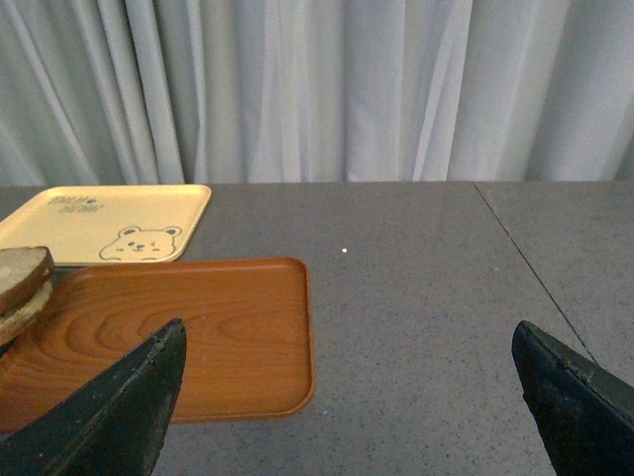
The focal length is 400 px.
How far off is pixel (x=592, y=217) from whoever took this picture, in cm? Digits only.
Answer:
62.3
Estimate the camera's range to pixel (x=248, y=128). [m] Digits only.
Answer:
0.677
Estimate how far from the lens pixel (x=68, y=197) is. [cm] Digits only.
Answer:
69.5
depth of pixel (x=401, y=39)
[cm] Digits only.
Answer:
56.7
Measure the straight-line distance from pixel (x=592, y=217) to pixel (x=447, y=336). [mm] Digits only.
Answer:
392
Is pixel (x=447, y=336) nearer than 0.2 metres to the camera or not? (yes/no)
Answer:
no
